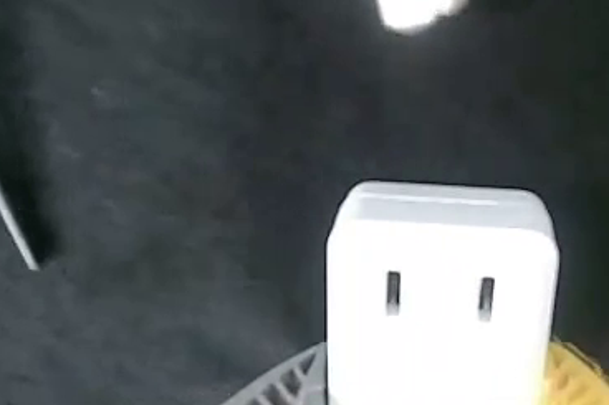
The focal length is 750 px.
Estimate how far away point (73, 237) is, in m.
0.124
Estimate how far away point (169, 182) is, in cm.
12.0
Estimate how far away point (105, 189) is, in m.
0.121
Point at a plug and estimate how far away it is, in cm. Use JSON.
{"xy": [442, 271], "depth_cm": 9.9}
